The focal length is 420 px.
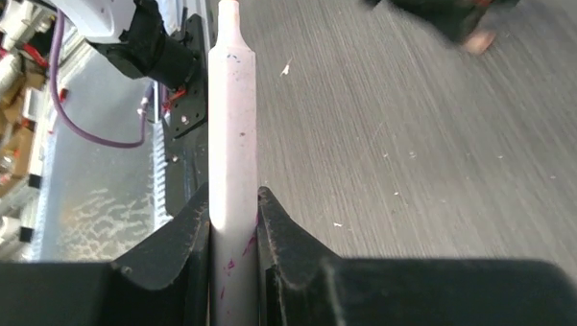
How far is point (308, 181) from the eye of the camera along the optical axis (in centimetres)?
40.2

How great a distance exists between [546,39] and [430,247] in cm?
17.0

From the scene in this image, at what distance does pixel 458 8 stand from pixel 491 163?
0.110m

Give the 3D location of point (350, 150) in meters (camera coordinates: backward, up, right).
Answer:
(-0.383, 0.012, 0.055)

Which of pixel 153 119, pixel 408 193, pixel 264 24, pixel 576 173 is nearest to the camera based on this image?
pixel 576 173

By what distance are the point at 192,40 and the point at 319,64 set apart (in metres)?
0.245

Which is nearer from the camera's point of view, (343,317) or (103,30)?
(343,317)

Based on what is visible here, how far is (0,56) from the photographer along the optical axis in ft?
10.951

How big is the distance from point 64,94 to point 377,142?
77.2cm

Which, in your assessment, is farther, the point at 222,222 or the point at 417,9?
the point at 417,9

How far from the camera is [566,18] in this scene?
0.307m

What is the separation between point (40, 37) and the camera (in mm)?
1238

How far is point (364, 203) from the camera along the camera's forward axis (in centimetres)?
35.9

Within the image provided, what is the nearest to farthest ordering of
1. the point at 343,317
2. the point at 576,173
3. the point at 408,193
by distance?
the point at 343,317
the point at 576,173
the point at 408,193

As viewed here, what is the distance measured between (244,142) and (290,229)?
24 millimetres

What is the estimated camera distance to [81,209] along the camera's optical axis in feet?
2.175

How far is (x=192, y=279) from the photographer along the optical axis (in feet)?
0.244

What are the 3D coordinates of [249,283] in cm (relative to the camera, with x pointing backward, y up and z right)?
(-10.1, -2.9, -1.0)

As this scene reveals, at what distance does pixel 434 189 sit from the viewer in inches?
12.90

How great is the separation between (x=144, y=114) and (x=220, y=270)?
56.3cm

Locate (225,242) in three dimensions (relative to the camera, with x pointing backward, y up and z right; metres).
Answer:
(-0.101, -0.019, -0.016)

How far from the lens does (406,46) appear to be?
0.379 metres

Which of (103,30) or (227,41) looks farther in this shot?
(103,30)
